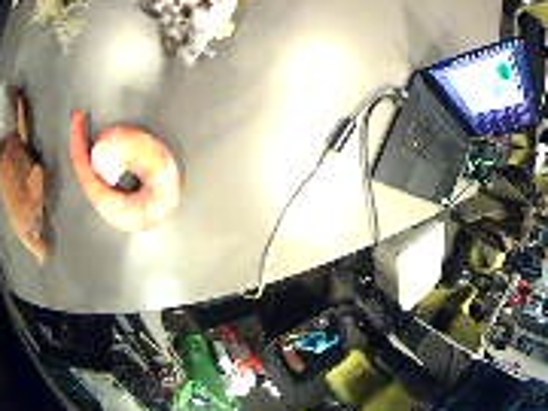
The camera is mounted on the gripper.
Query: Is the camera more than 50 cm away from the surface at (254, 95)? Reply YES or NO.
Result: NO
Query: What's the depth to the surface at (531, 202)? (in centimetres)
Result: 74.2
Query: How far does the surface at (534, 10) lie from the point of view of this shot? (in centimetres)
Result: 46.9
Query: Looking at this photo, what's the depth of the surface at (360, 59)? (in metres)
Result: 0.316
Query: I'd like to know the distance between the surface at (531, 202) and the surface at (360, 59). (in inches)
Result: 54.3
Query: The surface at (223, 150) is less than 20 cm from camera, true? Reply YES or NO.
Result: NO
